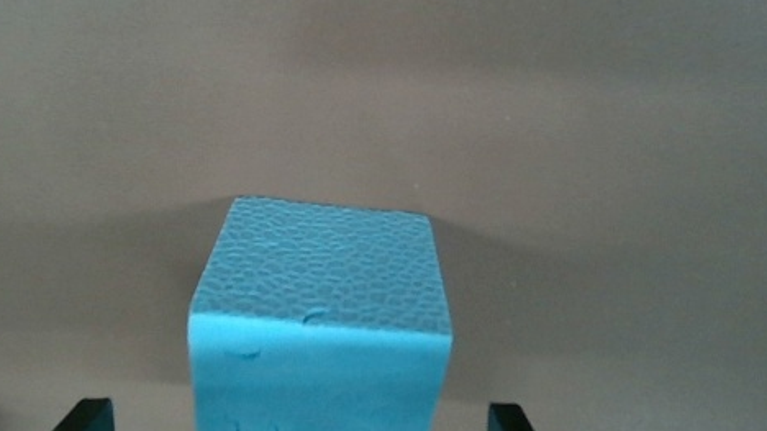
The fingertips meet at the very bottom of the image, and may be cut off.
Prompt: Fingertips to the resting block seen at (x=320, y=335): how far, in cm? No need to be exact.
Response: approx. 3 cm

